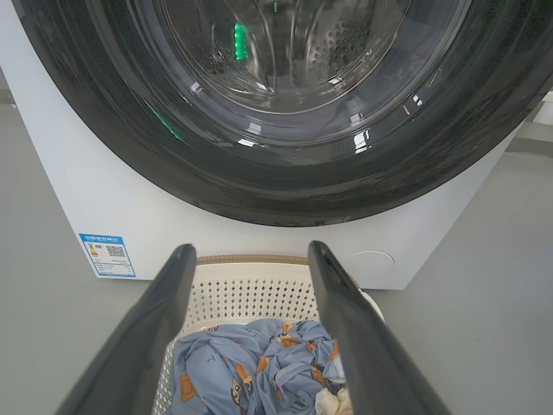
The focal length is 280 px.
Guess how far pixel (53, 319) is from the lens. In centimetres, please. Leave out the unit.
43.4

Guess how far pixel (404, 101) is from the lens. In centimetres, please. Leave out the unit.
30.7

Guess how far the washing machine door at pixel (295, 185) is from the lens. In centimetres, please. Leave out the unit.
32.9

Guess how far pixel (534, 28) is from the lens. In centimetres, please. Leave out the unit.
23.3

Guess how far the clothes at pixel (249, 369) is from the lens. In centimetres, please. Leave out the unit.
37.8

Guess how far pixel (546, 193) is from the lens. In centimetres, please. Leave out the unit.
95.0

